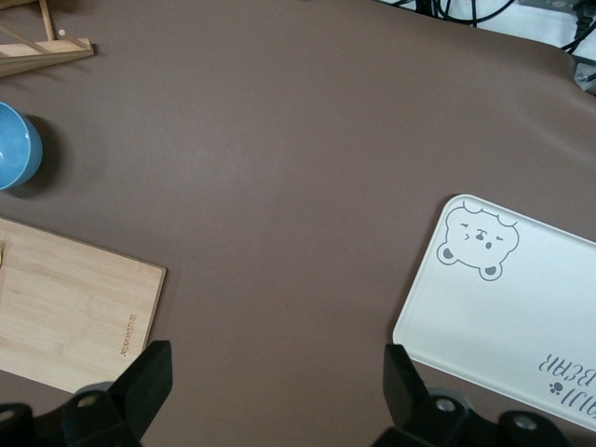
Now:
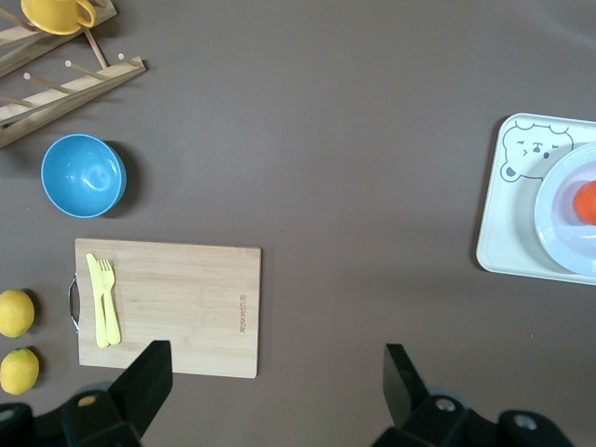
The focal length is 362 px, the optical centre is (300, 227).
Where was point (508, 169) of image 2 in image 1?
[446, 250]
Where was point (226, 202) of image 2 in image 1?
[142, 211]
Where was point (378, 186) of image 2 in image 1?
[305, 234]
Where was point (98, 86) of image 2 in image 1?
[34, 57]
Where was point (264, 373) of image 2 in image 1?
hidden
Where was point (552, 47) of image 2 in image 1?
[515, 136]
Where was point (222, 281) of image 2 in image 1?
[114, 294]
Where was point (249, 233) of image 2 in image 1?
[158, 249]
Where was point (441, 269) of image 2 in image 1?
[353, 340]
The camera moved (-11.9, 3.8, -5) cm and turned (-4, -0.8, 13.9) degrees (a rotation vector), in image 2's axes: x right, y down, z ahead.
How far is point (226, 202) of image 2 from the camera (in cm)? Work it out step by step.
Match in image 1: (142, 211)
Lens distortion: small
Corrected for the turn = (142, 211) rotated by (4, 0.8, -13.9) degrees = (145, 224)
Parallax in x = 145 − 226 = -81 px
Pixels from centre = 145 − 300 = -155 px
Depth = (focal length × move right − pixels from centre × move ahead) ÷ parallax = (362 × (-11.9) − (-155) × (-5)) ÷ (-81) = (-4307.8 − 775) ÷ (-81) = -5082.8 ÷ (-81) = 62.8 cm
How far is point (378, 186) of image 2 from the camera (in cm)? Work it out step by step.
Match in image 1: (305, 234)
Lens distortion: small
Corrected for the turn = (305, 234) rotated by (4, 0.8, -13.9) degrees = (309, 207)
Parallax in x = 309 − 378 = -69 px
Pixels from centre = 309 − 300 = 9 px
Depth = (focal length × move right − pixels from centre × move ahead) ÷ parallax = (362 × (-11.9) − 9 × (-5)) ÷ (-69) = (-4307.8 − (-45)) ÷ (-69) = -4262.8 ÷ (-69) = 61.8 cm
